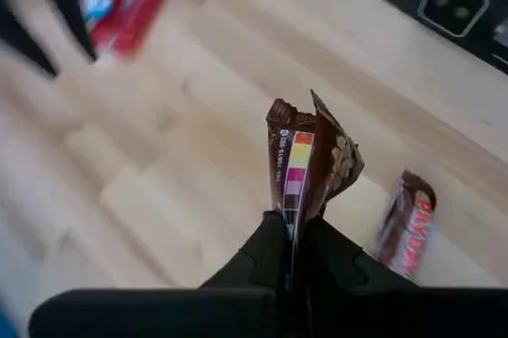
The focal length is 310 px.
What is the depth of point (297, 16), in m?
0.291
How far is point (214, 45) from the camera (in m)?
0.301
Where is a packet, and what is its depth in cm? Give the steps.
Location: (407, 226)
Endpoints: (386, 215), (429, 233)
Size in the image = sqrt((429 - 386)^2 + (233 - 215)^2) = 47 px
True size ≈ 3.2 cm
Distance = focal length * true size / size in the image = 310 * 3.2 / 47 = 21.1 cm
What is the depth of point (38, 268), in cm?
28.8
